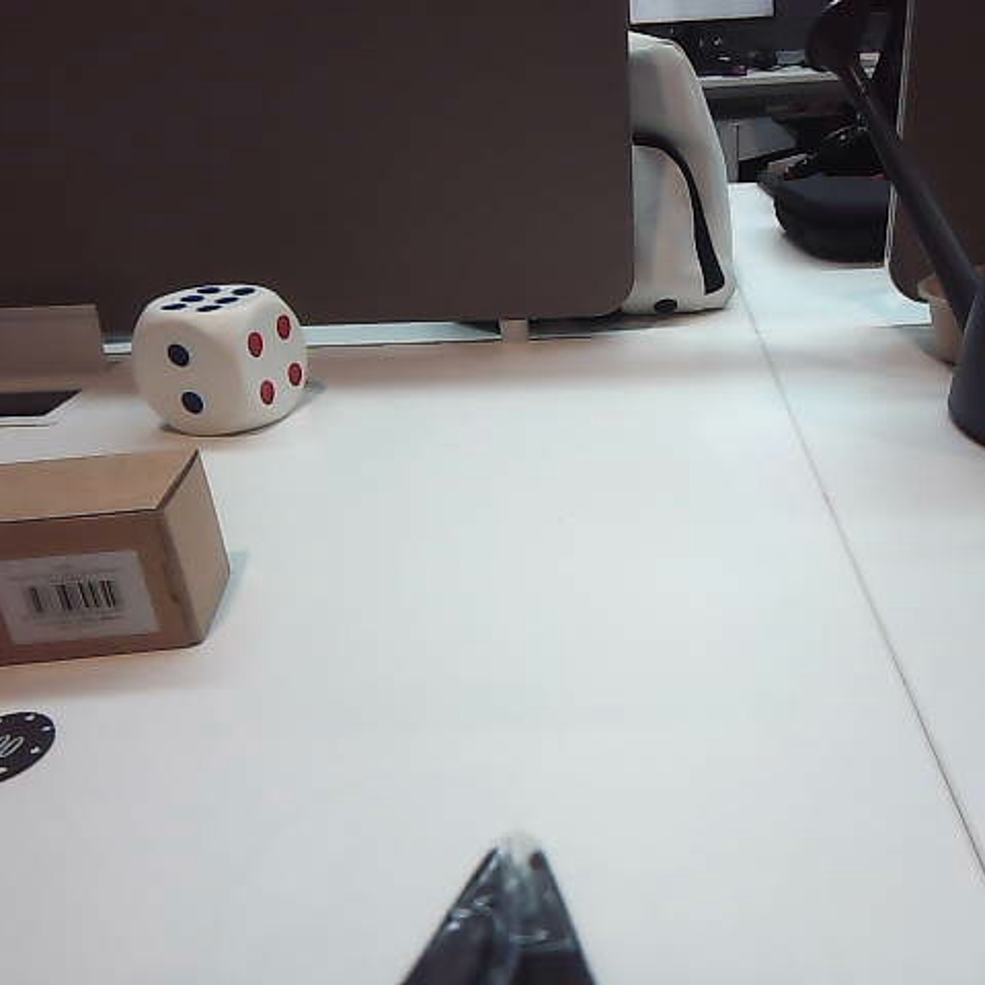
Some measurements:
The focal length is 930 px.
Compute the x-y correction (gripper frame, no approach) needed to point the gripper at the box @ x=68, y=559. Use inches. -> 8.4 inches to the left, 5.6 inches down.
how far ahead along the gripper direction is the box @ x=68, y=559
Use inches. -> 9.6 inches.
